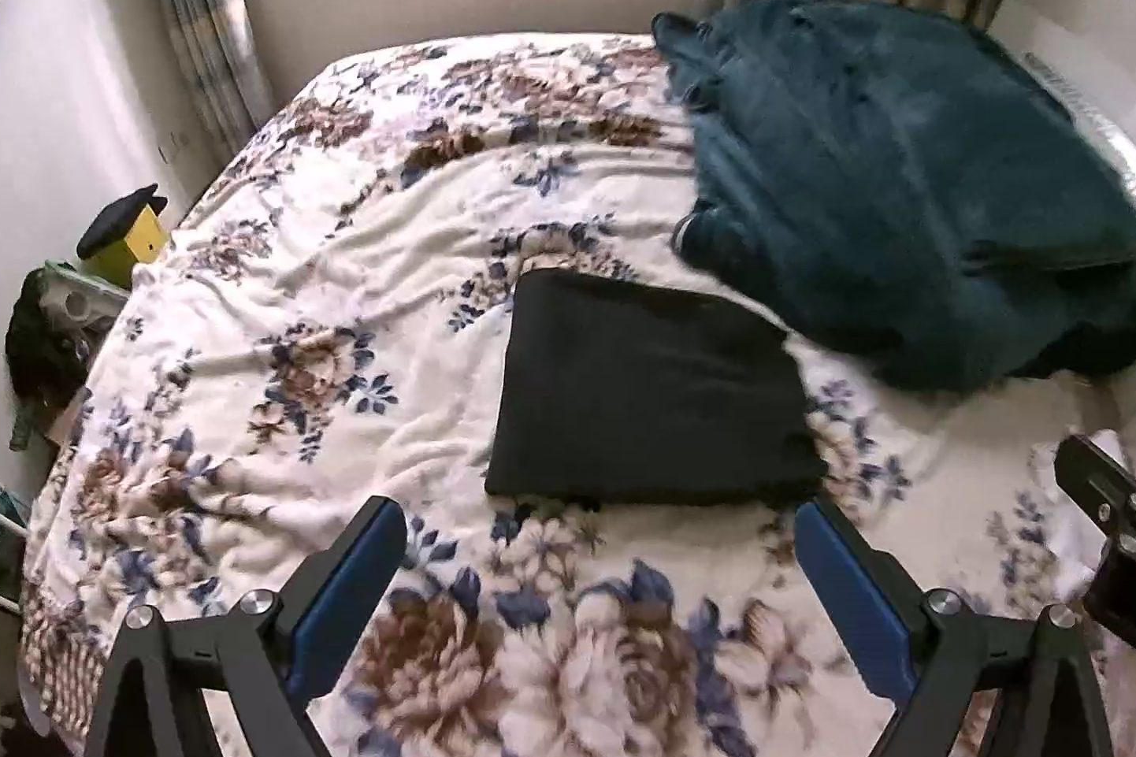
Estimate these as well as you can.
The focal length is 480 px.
The width across the black garment at [649, 391] works out to 293 millimetres.
Depth comparison of the bulky teal blanket at [909, 194] and the floral bedspread at [295, 313]: the farther is the floral bedspread.
Relative to the camera, the black garment at [649, 391] sits at a depth of 439 millimetres.
